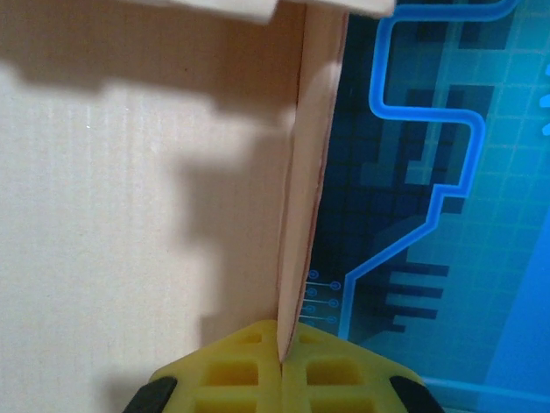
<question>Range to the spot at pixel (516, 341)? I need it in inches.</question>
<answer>Looks like 21.6in.</answer>
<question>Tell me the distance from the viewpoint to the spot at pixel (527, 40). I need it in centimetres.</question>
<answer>The depth is 39.2cm.</answer>
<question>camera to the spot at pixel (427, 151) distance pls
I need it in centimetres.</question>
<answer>Depth: 46.2cm.</answer>
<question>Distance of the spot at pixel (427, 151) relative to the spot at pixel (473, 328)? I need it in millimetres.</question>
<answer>About 316mm, straight-line.</answer>
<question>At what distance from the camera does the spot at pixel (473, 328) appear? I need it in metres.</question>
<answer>Looks like 0.557m.</answer>
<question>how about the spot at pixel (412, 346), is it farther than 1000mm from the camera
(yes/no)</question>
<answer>No.</answer>
